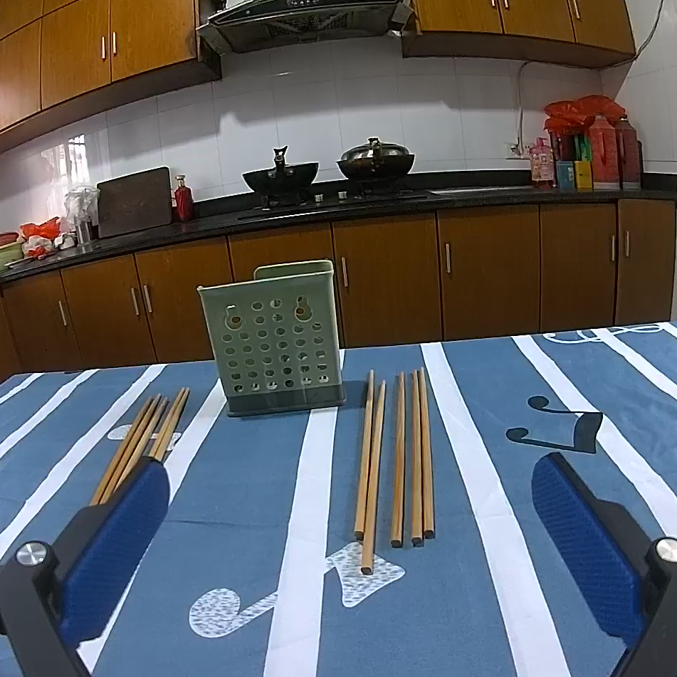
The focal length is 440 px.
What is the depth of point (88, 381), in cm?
57.3
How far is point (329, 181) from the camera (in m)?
1.995
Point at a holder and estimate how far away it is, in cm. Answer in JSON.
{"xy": [277, 338], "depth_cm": 43.0}
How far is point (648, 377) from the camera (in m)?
0.432
